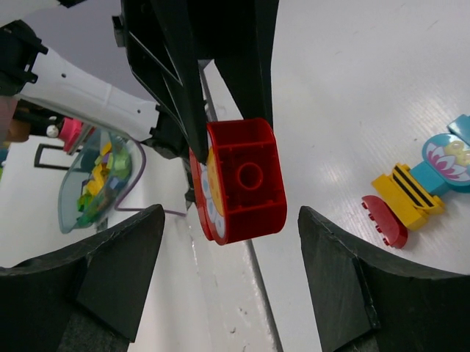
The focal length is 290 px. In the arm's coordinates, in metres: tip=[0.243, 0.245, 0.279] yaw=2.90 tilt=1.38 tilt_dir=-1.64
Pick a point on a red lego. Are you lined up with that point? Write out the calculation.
Red lego: pixel (246, 180)
Going straight down, the gripper lands at: (230, 210)
Offset right in the image ≈ 0.017 m
Offset up in the image ≈ 0.009 m
Image right, in the arm's axes = (cos(yaw), sin(yaw)) = (cos(2.90), sin(2.90)) = (-0.971, 0.239)
Image up, in the arm's axes = (-sin(yaw), cos(yaw)) = (-0.239, -0.971)
Move = offset right * image right + offset up * image up = 0.017 * (-0.971, 0.239) + 0.009 * (-0.239, -0.971) = (-0.019, -0.005) m
Goal = tip + move = (0.243, 0.245) + (-0.019, -0.005) = (0.224, 0.240) m
Length of the move = sqrt((-0.019)^2 + (-0.005)^2) = 0.01965 m
Lined up (within 0.02 m)? 0.01965 < 0.02, so yes
